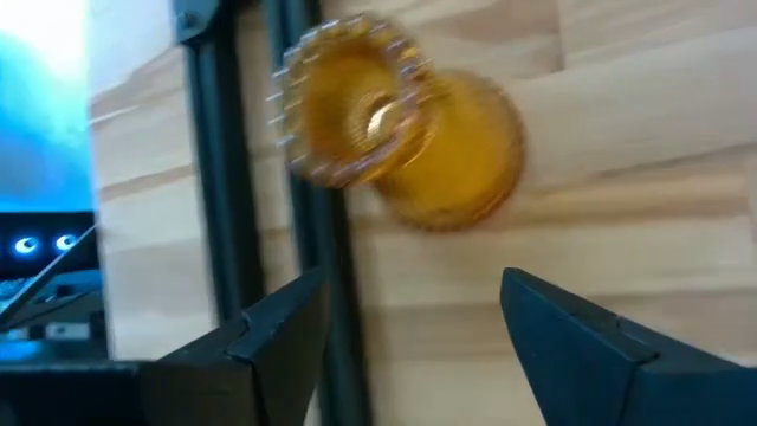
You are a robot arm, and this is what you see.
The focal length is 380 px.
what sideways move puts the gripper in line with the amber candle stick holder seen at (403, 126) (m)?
left 0.005 metres
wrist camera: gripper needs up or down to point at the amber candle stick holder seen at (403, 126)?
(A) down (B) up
B
